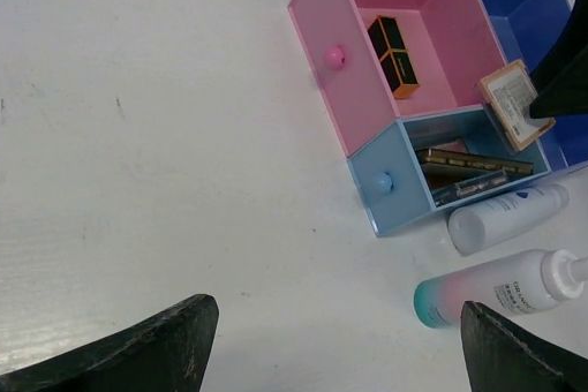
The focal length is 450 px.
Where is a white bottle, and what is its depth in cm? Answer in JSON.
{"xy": [532, 281], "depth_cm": 29.8}
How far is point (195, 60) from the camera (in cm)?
34.2
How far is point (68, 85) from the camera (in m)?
0.291
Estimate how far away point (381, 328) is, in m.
0.374
